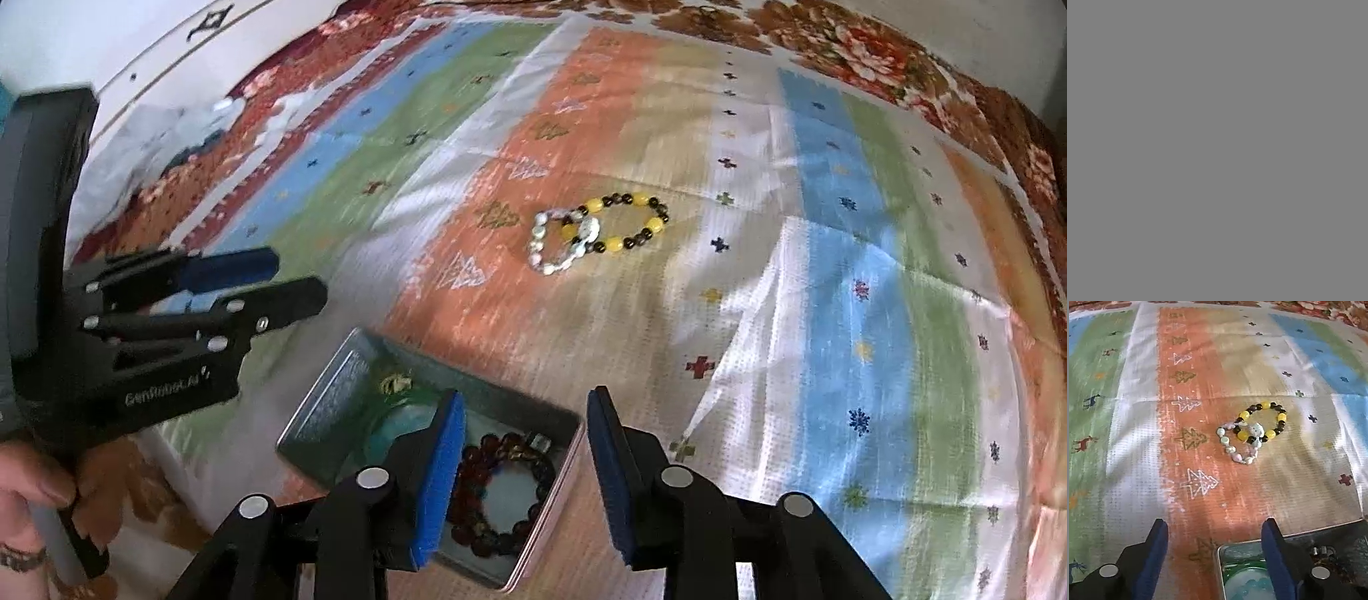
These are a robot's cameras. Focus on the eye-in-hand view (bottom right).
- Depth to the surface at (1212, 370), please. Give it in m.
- About 0.412 m.
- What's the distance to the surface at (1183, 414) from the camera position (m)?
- About 0.337 m.
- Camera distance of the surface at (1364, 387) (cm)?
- About 45.3 cm.
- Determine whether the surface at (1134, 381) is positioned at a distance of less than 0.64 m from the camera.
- Yes.
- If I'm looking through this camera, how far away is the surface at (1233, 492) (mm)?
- About 268 mm.
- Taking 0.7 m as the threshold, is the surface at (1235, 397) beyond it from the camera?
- No.
